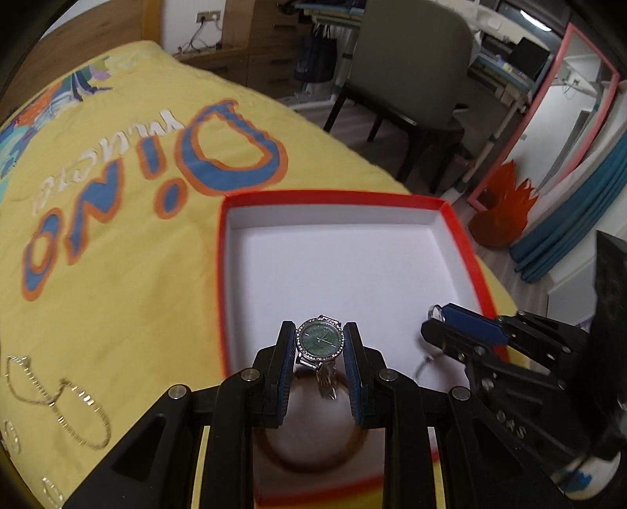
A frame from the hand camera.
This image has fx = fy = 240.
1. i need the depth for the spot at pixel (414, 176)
115.9 cm
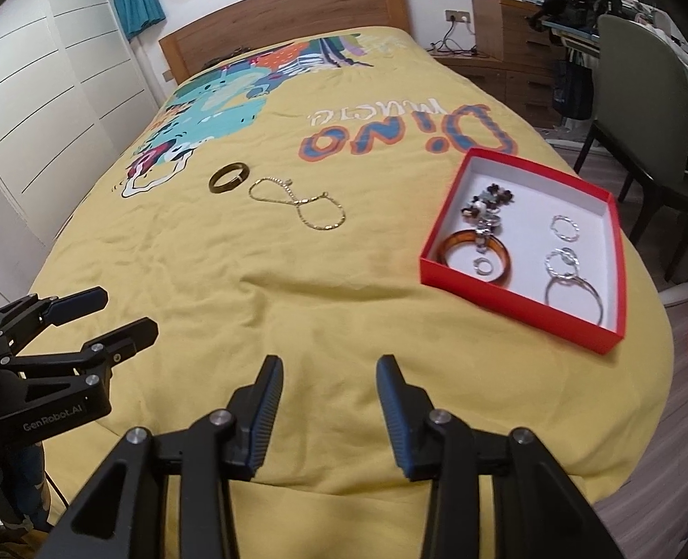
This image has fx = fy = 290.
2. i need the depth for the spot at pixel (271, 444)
19.5 cm
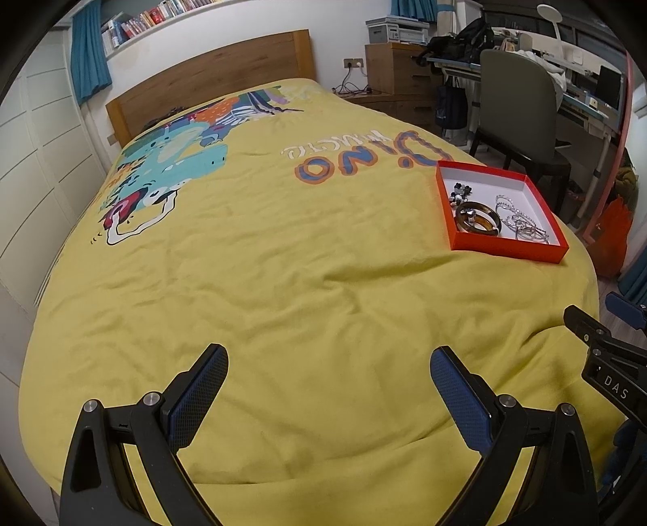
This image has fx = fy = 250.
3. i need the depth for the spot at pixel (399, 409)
19.5 cm
